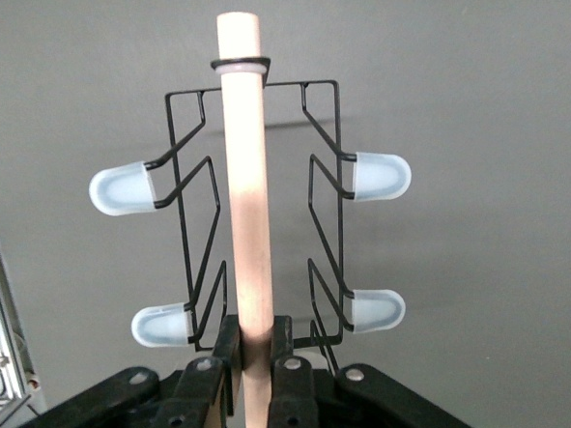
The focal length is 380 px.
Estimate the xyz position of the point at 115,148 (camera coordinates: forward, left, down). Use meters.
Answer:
(0.415, 0.190, -0.073)

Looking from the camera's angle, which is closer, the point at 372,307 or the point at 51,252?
the point at 372,307

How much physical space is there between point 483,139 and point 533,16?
13.2 cm

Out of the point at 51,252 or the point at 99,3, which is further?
the point at 51,252

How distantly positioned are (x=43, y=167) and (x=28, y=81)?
94 mm

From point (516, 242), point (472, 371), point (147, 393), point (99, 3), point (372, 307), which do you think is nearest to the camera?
point (147, 393)

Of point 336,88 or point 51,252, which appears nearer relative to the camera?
point 336,88

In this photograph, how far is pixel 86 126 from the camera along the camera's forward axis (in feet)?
1.347

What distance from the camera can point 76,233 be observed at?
0.434 meters

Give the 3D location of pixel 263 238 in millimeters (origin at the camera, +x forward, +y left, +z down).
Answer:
(137, 8, 9)

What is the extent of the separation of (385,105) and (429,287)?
21.8 centimetres

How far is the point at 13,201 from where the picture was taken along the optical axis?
42.7 centimetres

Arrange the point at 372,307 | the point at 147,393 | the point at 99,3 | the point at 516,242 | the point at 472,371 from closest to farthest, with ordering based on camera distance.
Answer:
the point at 147,393, the point at 372,307, the point at 99,3, the point at 516,242, the point at 472,371

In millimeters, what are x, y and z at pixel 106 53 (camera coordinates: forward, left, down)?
(396, 192, -172)

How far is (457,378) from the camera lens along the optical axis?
0.469m

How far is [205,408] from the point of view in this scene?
91mm

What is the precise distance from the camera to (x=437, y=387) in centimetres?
47.2

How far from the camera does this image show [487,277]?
0.444m

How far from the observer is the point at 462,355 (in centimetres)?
46.3

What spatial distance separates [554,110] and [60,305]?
0.613 metres

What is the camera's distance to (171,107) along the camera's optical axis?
40.7cm

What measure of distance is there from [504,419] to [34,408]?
60.8 centimetres

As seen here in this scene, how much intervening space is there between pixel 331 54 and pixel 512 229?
286mm
